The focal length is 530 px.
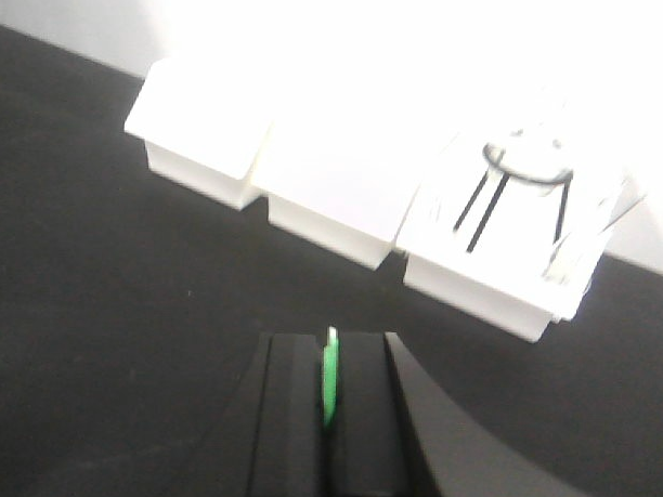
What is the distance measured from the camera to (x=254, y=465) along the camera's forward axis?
0.078m

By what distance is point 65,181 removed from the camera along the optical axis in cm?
57.0

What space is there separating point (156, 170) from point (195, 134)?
87 millimetres

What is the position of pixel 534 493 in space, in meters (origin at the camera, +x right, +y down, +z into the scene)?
(0.025, 0.030, 0.067)

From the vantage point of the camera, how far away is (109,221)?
52.6cm

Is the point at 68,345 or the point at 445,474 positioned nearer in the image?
the point at 445,474

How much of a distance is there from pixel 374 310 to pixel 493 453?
1.331 feet

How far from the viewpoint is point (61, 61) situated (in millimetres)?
831

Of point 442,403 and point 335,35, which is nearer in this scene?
point 442,403

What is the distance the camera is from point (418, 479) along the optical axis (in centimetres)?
7.6

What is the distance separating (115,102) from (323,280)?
445 mm

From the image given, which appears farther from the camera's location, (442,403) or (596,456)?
(596,456)

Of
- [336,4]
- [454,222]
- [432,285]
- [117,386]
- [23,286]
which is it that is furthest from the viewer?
[336,4]

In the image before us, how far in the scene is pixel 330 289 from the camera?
49.5 cm

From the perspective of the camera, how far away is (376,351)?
0.111 m

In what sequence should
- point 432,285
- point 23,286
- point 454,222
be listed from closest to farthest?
point 23,286 < point 432,285 < point 454,222

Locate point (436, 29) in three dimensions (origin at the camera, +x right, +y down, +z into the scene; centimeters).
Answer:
(11.8, -24.7, 60.1)

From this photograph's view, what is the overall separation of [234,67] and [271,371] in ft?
2.328

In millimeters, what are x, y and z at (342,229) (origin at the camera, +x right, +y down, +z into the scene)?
(11, -19, 518)

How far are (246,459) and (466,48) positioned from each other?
0.599m

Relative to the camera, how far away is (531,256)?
52.0cm

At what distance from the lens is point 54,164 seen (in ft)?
1.949

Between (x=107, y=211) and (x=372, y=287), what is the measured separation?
0.904ft
